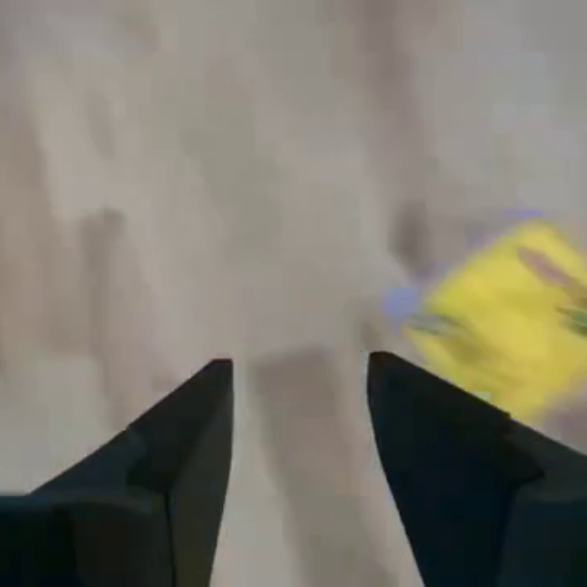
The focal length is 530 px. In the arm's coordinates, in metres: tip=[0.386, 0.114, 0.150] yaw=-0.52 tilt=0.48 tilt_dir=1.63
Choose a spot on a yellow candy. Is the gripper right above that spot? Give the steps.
Yellow candy: pixel (530, 320)
Spot straight below the gripper: (363, 345)
Gap right in the picture: about 0.074 m
Gap up in the picture: about 0.012 m
Picture right, in the arm's axes = (cos(yaw), sin(yaw)) = (cos(-0.52), sin(-0.52)) = (0.868, -0.497)
Picture up, in the arm's axes = (-sin(yaw), cos(yaw)) = (0.497, 0.868)
Move = gap right * picture right + gap up * picture up = 0.074 * (0.868, -0.497) + 0.012 * (0.497, 0.868) = (0.070, -0.026) m
New position = tip + move = (0.386, 0.114) + (0.070, -0.026) = (0.456, 0.088) m
Distance to move = sqrt(0.070^2 + (-0.026)^2) = 0.075 m
Lined up (within 0.02 m)? 0.075 >= 0.02, so no
